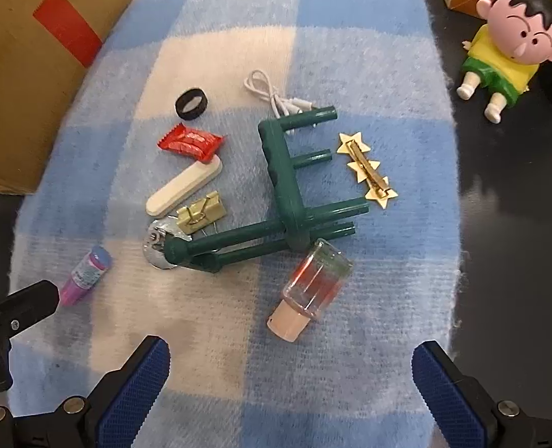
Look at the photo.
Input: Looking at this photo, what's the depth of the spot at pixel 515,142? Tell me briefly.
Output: The camera sees the spot at pixel 515,142 at a depth of 7.8 inches.
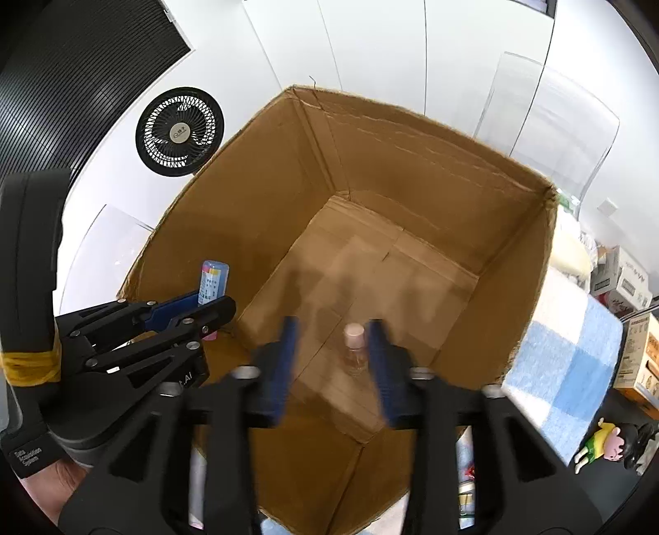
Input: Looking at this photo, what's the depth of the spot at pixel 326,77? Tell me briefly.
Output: The camera sees the spot at pixel 326,77 at a depth of 40.1 inches.
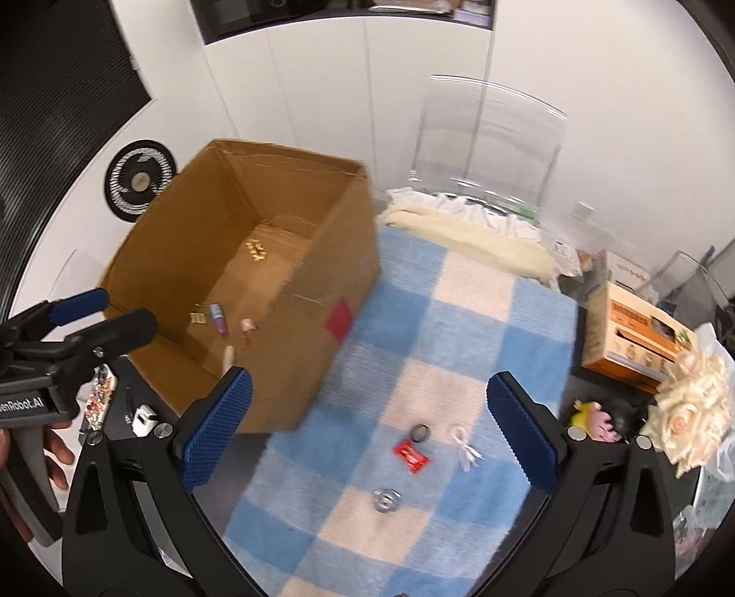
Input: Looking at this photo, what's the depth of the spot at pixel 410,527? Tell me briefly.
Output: The camera sees the spot at pixel 410,527 at a depth of 11.3 inches.
